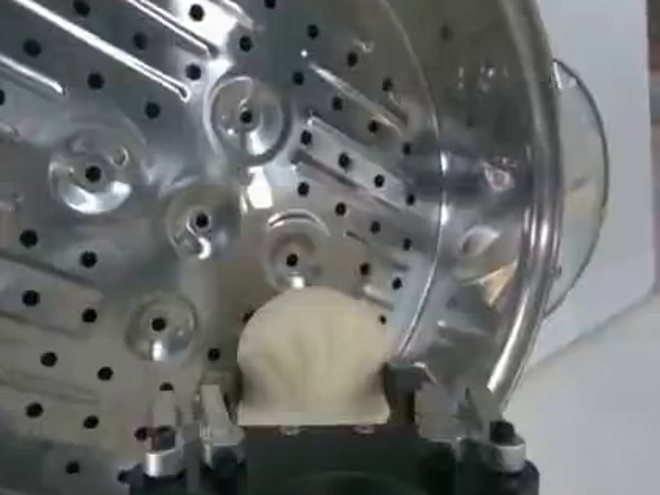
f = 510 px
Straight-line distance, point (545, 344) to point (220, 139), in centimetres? About 51 centimetres.
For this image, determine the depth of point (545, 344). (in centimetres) It's 61 centimetres away.
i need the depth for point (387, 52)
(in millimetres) Somewhere near 264 millimetres.
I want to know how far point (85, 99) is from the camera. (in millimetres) 196 millimetres or so.
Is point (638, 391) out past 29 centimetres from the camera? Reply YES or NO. YES
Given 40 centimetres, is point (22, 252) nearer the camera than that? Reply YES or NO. YES
